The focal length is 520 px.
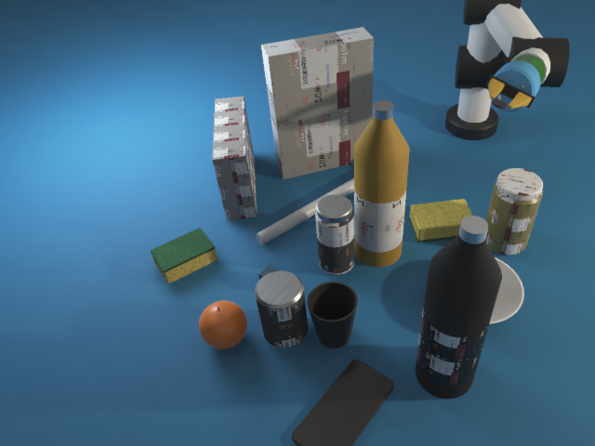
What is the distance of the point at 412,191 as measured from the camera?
1103mm

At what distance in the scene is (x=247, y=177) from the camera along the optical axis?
101.0 cm

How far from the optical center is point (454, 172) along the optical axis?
1.140 m

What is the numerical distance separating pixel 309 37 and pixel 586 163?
0.668 m

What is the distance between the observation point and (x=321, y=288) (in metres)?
0.826

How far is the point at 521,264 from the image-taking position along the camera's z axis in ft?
3.055

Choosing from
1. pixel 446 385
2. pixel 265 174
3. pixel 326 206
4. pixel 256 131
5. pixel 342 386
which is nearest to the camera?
pixel 446 385

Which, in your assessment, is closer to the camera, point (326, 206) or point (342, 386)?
point (342, 386)

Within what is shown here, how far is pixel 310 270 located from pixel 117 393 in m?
0.371

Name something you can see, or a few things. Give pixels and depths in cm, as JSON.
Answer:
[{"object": "jar", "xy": [335, 234], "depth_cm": 87.5}, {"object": "cup", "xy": [333, 307], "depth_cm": 85.4}, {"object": "sponge", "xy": [438, 219], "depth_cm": 98.0}]

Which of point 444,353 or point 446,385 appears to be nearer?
point 444,353

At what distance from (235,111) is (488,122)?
58.9 cm

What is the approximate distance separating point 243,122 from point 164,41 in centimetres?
85.3

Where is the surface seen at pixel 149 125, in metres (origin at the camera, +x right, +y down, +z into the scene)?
(-0.377, -0.248, 1.372)

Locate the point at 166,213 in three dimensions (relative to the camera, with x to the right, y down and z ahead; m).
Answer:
(-0.271, -0.020, 1.115)

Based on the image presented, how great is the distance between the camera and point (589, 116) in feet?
4.131

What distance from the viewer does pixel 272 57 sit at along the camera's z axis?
0.974m

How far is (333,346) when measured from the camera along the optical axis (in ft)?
2.729
